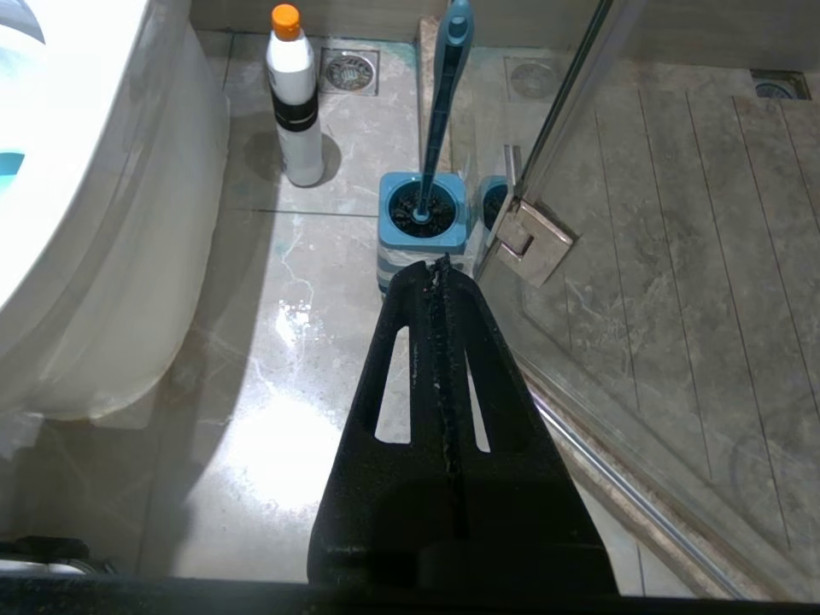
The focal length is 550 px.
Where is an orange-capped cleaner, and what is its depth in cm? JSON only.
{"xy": [295, 99], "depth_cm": 68.5}
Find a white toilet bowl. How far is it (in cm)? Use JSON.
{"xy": [111, 213], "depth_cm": 41.2}
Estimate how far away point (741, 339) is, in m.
0.411
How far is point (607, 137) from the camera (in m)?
0.356
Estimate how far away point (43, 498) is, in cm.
65.1
